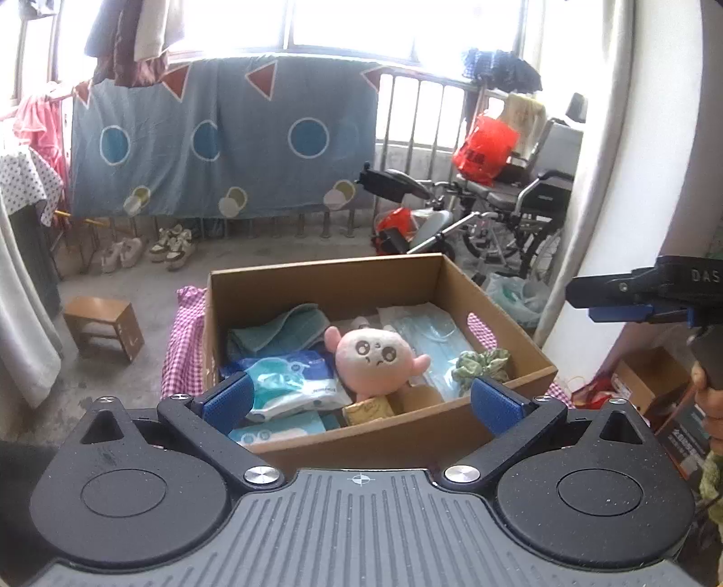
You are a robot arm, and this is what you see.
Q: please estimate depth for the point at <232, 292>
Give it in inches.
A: About 17 in.
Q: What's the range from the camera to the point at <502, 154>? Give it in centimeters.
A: About 128 cm.
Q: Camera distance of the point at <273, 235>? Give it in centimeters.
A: About 180 cm.
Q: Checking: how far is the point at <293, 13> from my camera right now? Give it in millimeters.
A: About 1277 mm.
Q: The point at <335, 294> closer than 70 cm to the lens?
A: Yes.
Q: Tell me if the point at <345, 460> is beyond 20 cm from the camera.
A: Yes.
